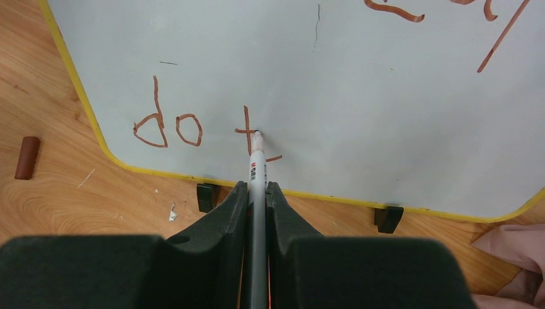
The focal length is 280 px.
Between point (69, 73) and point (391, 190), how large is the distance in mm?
250

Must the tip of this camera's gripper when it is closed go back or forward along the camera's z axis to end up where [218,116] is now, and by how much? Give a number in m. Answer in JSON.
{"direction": "forward", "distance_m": 0.043}

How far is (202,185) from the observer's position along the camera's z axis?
0.735 feet

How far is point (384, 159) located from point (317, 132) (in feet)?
0.180

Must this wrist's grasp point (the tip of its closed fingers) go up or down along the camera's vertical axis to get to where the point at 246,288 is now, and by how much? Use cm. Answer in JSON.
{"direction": "down", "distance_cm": 2.5}

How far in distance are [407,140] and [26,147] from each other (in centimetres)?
33.7

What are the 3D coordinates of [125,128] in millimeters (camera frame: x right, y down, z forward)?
(-110, -19, 209)

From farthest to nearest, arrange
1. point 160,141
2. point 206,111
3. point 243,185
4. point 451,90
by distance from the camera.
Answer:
point 160,141
point 206,111
point 451,90
point 243,185

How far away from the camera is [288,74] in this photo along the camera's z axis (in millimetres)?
165

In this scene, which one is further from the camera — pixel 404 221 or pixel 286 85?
pixel 404 221

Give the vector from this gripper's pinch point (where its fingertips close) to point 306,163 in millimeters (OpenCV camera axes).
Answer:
(33, -11, 64)

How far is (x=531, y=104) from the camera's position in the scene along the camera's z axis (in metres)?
0.160

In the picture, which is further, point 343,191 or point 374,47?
point 343,191

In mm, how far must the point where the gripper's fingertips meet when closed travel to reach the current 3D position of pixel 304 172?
77

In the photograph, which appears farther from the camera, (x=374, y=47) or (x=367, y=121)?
(x=367, y=121)

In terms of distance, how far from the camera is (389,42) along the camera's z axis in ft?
0.480

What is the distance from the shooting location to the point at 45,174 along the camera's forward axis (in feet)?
0.875

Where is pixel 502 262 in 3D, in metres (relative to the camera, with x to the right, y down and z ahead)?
(0.210, 0.100, 0.248)

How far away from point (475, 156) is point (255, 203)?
164mm

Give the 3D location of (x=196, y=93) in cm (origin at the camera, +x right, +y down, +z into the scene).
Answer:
(-4.8, -3.9, 18.2)

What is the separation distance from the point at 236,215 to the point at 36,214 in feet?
0.872

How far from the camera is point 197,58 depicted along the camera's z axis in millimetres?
166

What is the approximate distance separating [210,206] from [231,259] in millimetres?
163

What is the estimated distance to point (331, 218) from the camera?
0.257 meters

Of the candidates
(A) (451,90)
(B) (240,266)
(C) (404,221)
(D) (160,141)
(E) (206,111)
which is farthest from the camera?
(C) (404,221)

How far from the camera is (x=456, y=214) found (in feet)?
0.756

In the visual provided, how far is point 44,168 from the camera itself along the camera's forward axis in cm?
26.8
